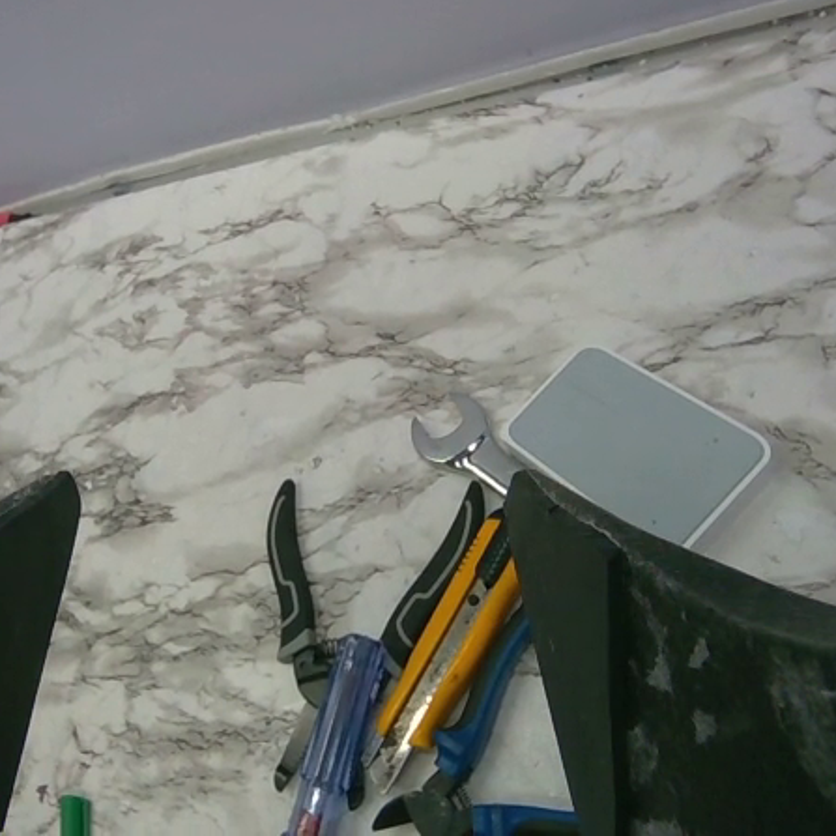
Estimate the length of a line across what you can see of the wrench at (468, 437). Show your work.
True size: about 3.7 cm
Opposite edges: (453, 469), (482, 408)
Apparent size = sqrt((482 - 453)^2 + (469 - 408)^2) = 68 px
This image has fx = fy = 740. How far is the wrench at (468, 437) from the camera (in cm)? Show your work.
Distance from the camera = focal length * true size / apparent size = 740 * 3.7 / 68 = 40.3 cm
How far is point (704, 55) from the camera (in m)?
0.468
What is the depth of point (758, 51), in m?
0.448
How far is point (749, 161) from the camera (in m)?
0.410
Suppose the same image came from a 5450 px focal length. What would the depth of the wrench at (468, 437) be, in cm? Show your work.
Distance from the camera = focal length * true size / apparent size = 5450 * 3.7 / 68 = 296.5 cm
